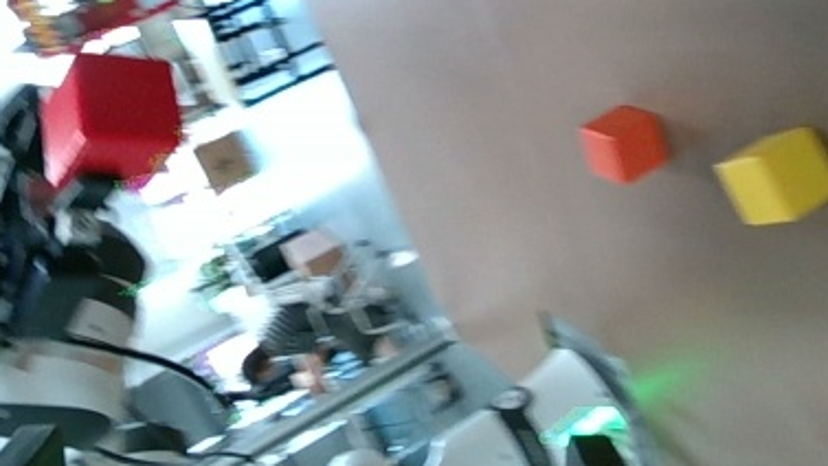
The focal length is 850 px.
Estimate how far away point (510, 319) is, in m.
1.419
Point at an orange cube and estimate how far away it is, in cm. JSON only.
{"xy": [627, 143], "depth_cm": 75.1}
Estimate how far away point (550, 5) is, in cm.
83.0
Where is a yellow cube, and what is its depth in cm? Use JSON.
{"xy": [778, 179], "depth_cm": 57.7}
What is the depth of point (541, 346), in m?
1.333
